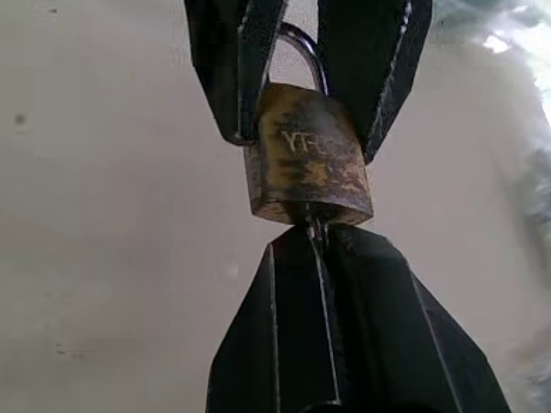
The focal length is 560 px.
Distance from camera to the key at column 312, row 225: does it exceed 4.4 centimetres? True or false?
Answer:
True
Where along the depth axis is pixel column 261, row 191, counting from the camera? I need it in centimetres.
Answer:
8.9 centimetres from the camera.
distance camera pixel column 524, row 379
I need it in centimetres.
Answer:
The camera is 30.7 centimetres from pixel column 524, row 379.
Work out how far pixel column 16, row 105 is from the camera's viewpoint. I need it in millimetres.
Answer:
About 191 millimetres from the camera.
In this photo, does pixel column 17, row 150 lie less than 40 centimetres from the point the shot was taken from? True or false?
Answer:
True
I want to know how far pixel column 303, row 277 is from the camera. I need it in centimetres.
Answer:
It's roughly 7.6 centimetres from the lens.
